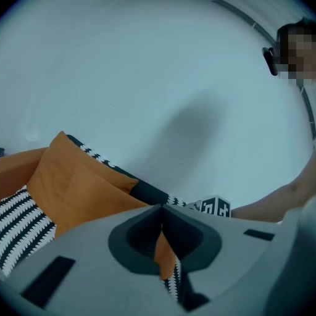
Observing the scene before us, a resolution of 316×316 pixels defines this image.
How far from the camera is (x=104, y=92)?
0.42 metres

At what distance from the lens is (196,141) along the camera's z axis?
0.47 m

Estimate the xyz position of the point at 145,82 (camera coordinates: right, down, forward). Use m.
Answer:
(-0.067, -0.392, 0.408)

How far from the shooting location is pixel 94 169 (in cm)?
35.5

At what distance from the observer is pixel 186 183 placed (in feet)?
1.70

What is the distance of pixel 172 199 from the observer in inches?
20.48

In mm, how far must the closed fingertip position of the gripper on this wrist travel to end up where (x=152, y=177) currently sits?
411

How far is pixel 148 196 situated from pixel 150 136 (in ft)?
1.03

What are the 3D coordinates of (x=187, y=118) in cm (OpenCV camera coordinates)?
(15.3, -20.1, 44.4)

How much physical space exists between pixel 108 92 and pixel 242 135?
823 millimetres

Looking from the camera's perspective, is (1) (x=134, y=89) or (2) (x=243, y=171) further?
(2) (x=243, y=171)

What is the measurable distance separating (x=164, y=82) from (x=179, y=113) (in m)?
0.19

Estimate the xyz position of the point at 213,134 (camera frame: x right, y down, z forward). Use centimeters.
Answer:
(30.4, -12.7, 45.5)

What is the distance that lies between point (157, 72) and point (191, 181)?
2.088 ft

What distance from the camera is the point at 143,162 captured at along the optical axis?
49.6 centimetres

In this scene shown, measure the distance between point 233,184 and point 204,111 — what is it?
0.51 metres

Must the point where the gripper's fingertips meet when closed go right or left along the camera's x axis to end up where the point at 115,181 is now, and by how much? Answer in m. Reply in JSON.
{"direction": "left", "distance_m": 0.190}

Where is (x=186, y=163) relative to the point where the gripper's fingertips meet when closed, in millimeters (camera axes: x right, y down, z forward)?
(143, -22, 383)

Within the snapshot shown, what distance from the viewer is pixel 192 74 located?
1.276 ft

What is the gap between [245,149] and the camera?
0.46 m

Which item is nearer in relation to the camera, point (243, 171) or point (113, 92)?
point (113, 92)

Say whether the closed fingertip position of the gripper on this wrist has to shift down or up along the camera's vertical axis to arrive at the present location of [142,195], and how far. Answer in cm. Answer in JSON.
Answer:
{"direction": "down", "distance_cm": 14.2}

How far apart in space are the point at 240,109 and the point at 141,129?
60.6 cm

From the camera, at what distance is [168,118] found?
44.7cm

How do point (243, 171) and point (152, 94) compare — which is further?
point (243, 171)
